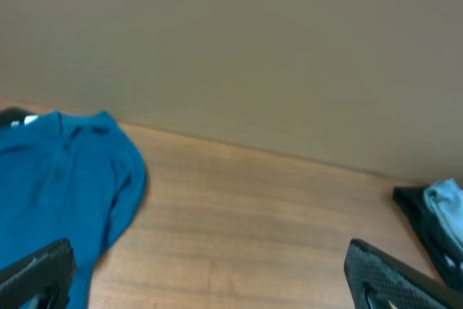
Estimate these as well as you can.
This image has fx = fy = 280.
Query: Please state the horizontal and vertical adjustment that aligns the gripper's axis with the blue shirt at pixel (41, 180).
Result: left: 271 millimeters, down: 160 millimeters
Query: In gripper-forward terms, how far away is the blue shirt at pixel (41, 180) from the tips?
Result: 307 millimeters
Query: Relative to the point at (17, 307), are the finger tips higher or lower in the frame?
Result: higher
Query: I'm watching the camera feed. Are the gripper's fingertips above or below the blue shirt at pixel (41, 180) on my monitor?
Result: below
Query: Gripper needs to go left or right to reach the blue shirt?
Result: left
